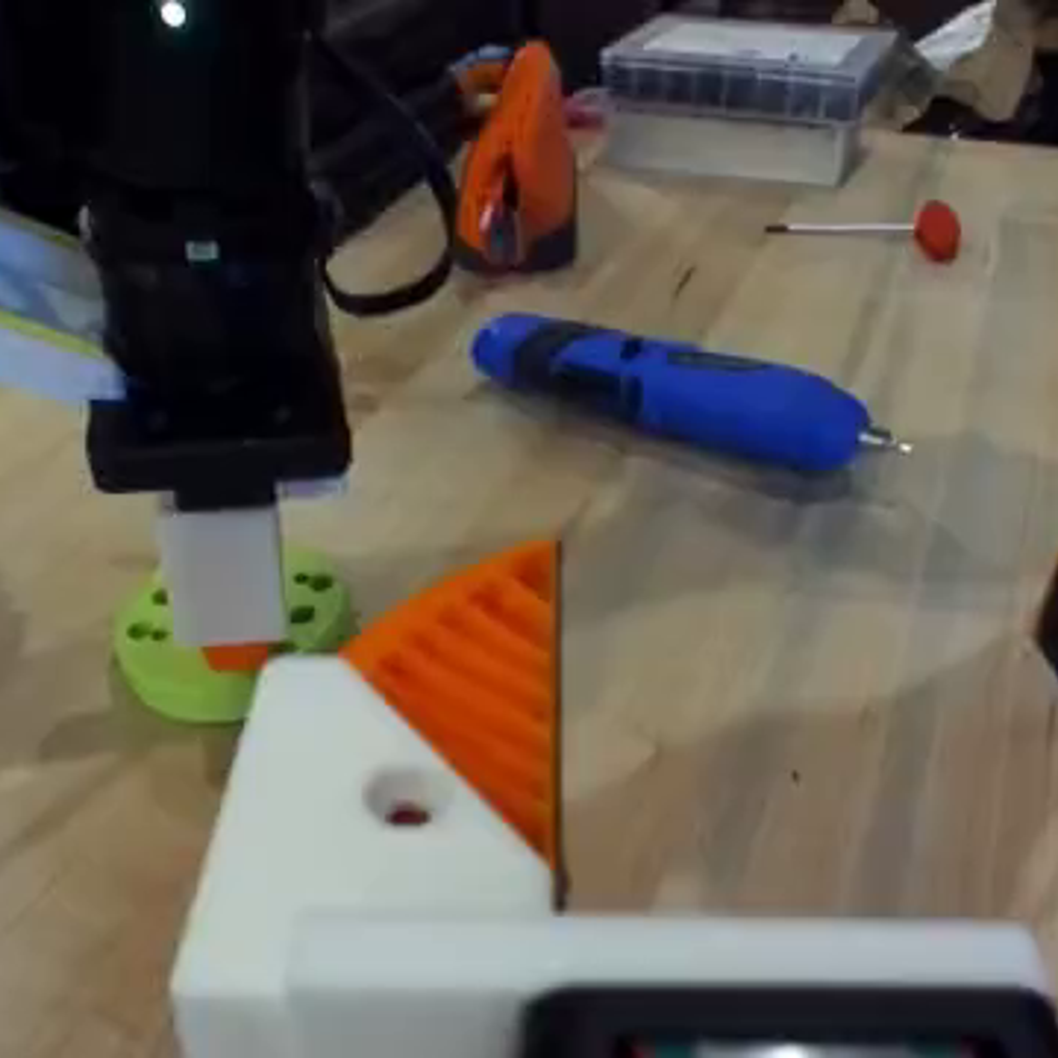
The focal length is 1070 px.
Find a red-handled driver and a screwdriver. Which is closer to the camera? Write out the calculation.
Red-handled driver: pixel (874, 224), depth ≈ 73.2 cm
Screwdriver: pixel (668, 389), depth ≈ 50.3 cm
Depths: 50.3 < 73.2
Closer: screwdriver
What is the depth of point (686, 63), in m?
0.777
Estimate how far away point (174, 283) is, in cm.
25.6
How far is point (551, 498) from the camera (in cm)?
49.4
